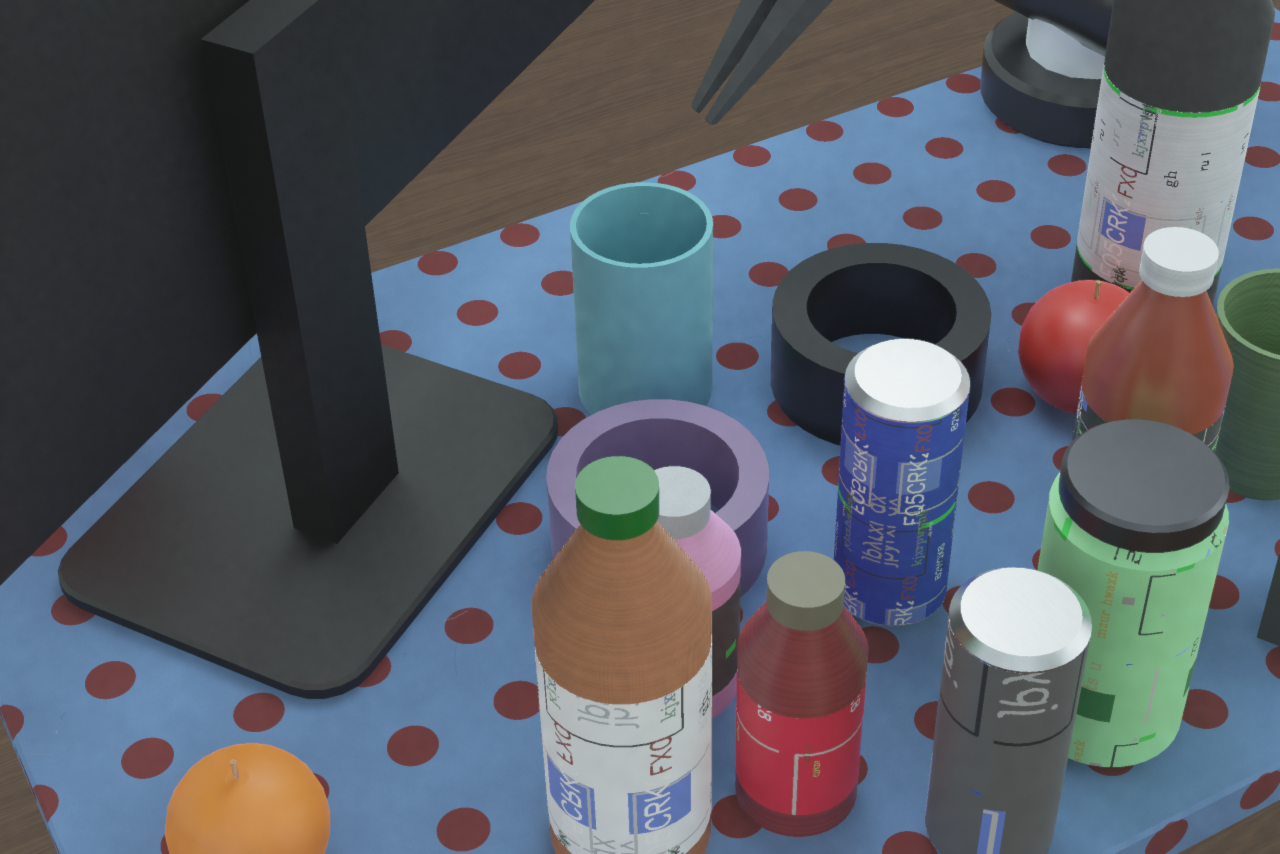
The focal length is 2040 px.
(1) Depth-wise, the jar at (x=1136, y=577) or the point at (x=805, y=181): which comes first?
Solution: jar at (x=1136, y=577)
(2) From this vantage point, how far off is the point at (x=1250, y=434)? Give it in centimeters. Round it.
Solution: 97
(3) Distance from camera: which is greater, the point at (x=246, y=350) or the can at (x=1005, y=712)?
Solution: point at (x=246, y=350)
